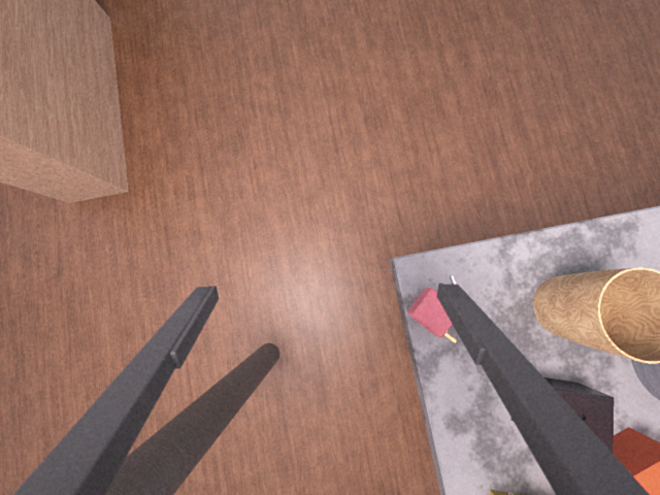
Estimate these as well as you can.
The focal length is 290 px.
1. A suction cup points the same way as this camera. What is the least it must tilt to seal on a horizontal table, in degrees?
7
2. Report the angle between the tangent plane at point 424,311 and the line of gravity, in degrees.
89
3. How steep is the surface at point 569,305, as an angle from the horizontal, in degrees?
87
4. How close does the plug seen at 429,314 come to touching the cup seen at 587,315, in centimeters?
7.1
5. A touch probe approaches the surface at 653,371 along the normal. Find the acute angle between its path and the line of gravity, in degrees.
87
